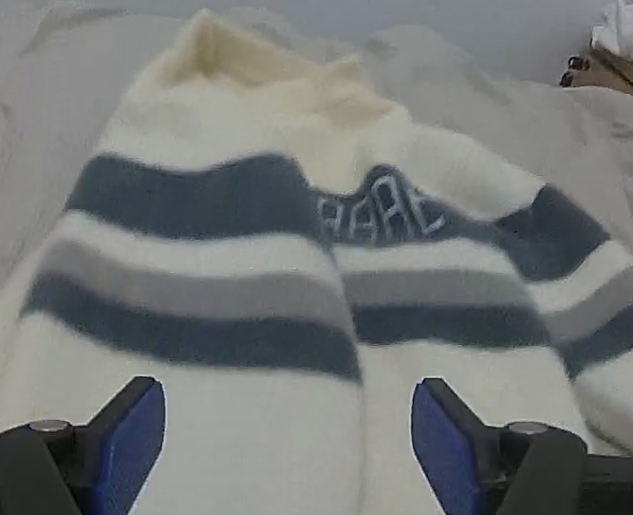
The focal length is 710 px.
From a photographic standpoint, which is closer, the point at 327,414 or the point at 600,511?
the point at 600,511

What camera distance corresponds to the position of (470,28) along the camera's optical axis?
136.7 centimetres

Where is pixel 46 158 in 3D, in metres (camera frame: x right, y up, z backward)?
(-0.203, 0.074, -0.507)

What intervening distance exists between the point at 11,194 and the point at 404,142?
349mm

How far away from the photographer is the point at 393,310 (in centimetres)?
43.4

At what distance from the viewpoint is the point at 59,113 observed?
22.29 inches

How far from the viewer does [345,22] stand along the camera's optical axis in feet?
4.438

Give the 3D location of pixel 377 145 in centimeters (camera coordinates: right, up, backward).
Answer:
(5.5, 10.0, -63.5)

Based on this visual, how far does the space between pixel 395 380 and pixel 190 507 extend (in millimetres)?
140

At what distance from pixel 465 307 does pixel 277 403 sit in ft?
0.521

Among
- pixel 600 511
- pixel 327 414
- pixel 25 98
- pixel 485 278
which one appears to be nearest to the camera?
pixel 600 511

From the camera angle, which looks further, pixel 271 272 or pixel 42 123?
pixel 42 123

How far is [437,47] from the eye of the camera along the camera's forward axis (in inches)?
35.71

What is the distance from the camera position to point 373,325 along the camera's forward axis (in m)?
0.420

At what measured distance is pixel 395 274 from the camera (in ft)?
1.527

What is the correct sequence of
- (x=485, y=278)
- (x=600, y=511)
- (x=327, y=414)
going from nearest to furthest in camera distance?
(x=600, y=511) < (x=327, y=414) < (x=485, y=278)

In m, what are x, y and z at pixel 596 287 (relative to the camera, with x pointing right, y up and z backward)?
(0.199, -0.022, -0.479)

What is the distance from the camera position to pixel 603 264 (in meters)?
0.499

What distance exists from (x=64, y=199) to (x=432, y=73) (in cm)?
53.4

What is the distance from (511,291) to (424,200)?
126 millimetres

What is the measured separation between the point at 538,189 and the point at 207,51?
0.333m

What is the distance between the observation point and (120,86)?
25.14 inches

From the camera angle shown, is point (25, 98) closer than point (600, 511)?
No
